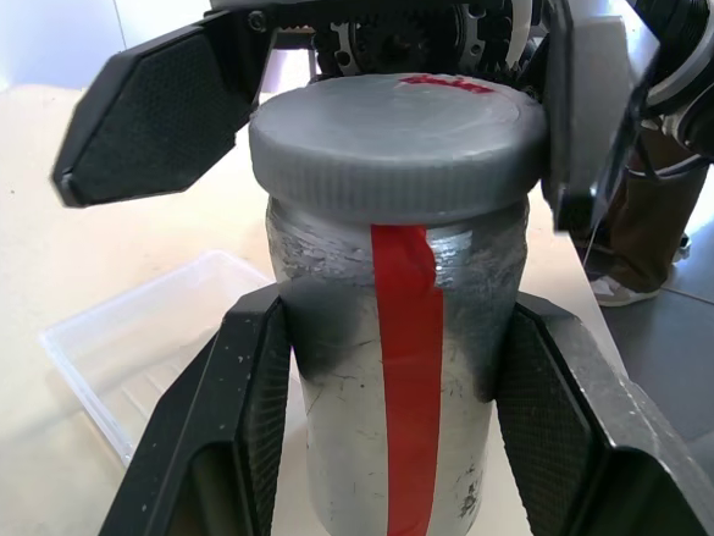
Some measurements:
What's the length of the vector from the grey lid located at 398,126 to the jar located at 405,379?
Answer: 4.0 centimetres
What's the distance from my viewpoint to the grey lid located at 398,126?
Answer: 7.3 centimetres
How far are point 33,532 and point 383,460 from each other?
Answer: 19.7 centimetres
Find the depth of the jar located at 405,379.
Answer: 7.8 centimetres
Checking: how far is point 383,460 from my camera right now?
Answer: 8.9 centimetres
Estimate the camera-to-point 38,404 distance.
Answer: 25.3 centimetres
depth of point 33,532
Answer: 20.1 centimetres
